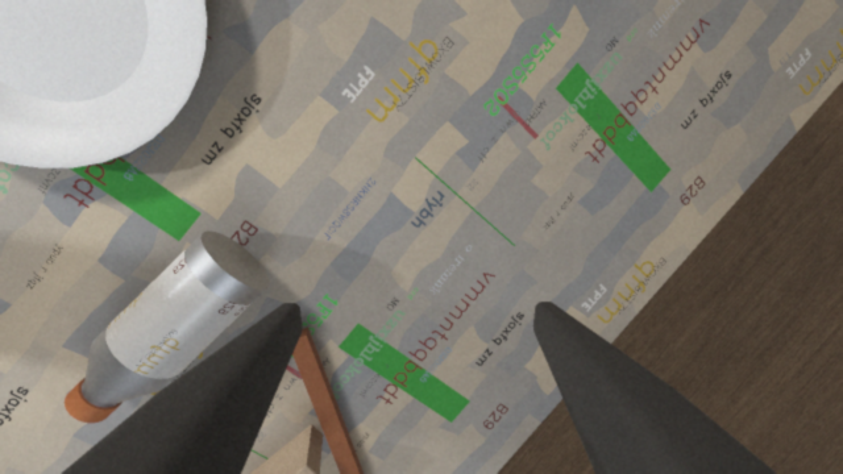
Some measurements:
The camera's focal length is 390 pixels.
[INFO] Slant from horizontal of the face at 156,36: 23°
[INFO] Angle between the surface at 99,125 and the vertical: 59°
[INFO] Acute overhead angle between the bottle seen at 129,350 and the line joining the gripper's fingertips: 43°
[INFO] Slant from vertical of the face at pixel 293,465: 1°
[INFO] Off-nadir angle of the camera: 16°
